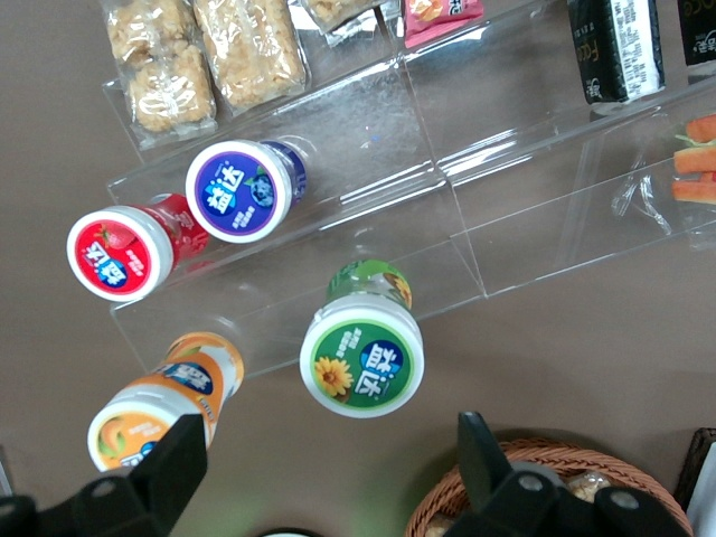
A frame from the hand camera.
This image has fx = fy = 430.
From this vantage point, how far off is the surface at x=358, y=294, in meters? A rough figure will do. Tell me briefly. The surface at x=358, y=294 has a depth from the camera of 0.20 m.
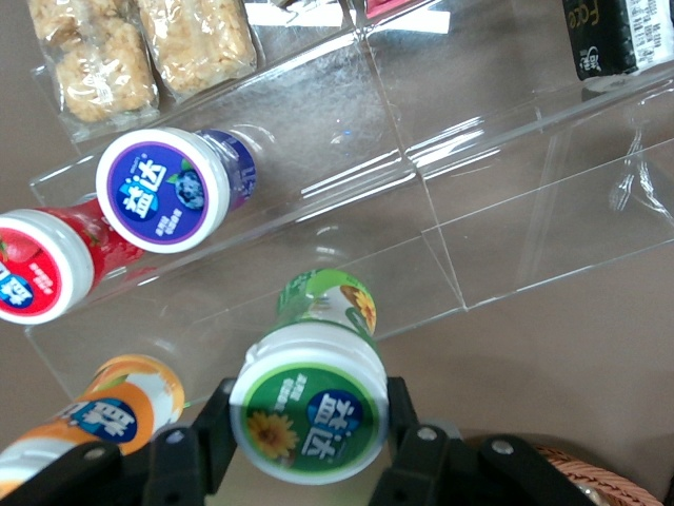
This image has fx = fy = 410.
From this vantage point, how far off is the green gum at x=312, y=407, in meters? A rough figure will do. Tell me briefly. The green gum at x=312, y=407 has a depth from the camera of 0.13 m.
